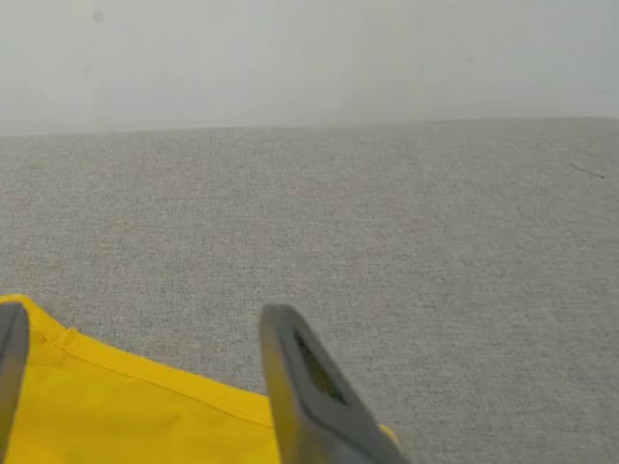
Of the two, the spot at (518, 58) and the spot at (160, 222), the one nearest the camera is the spot at (160, 222).
Looking through the camera, the spot at (51, 40) is about 51 cm away.
Seen from the camera, the spot at (323, 64) lies at a depth of 56 cm.
Checking the spot at (560, 251) against the spot at (557, 80), the one with less depth is the spot at (560, 251).
The distance of the spot at (560, 251) from the spot at (323, 64) is about 28 cm.
The estimated depth of the spot at (410, 388) from the camera is 27 cm.
The straight-line distance between the spot at (51, 40) and the spot at (518, 58) is 41 cm.
